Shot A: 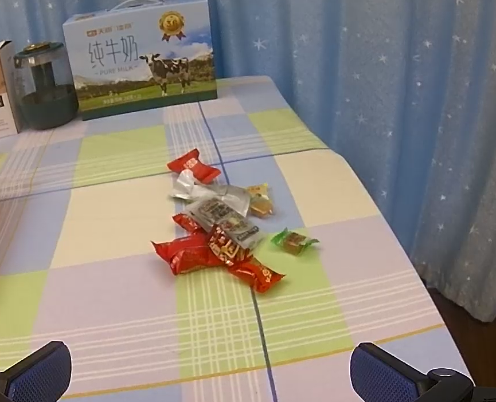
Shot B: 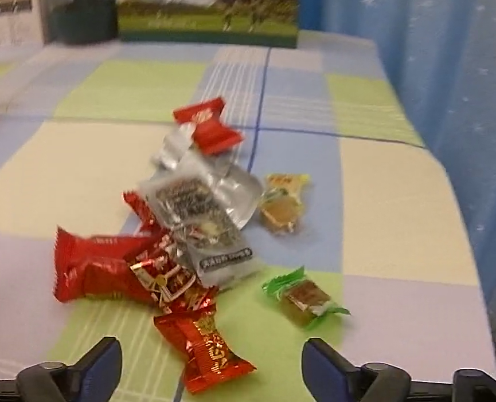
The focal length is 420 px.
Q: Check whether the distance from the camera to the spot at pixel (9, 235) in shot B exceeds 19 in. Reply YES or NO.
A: NO
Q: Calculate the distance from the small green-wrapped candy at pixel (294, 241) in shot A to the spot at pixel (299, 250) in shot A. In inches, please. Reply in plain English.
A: Best guess: 0.4 in.
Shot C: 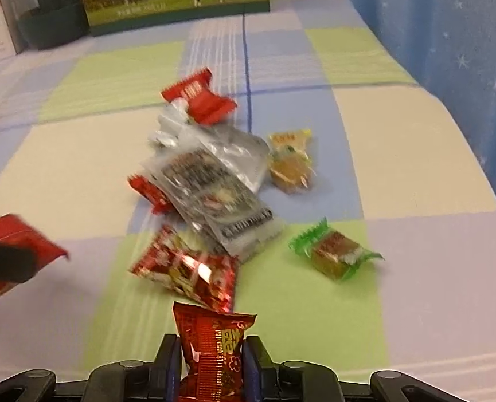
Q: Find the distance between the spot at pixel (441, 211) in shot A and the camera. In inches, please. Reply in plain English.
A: 48.7 in, roughly.
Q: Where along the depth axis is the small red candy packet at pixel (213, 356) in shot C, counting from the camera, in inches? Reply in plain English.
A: It's about 5.3 in away.
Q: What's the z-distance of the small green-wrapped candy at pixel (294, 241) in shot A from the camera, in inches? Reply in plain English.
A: The camera is 17.8 in from the small green-wrapped candy at pixel (294, 241) in shot A.
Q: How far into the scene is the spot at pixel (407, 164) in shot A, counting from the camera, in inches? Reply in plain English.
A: 44.7 in, roughly.
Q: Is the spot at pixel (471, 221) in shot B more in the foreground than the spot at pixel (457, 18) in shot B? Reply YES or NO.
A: NO
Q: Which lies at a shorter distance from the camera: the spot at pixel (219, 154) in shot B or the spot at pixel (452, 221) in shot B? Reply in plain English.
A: The nearer one is the spot at pixel (452, 221) in shot B.
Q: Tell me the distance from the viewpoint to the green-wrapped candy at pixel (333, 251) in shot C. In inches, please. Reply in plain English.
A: Roughly 8.6 in from the viewpoint.
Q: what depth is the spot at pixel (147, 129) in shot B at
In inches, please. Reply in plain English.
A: Close to 15.6 in.
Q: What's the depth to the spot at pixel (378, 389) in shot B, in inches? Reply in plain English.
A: Close to 3.2 in.
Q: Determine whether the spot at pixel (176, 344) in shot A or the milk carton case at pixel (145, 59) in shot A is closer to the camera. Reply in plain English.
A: I'd say the spot at pixel (176, 344) in shot A.
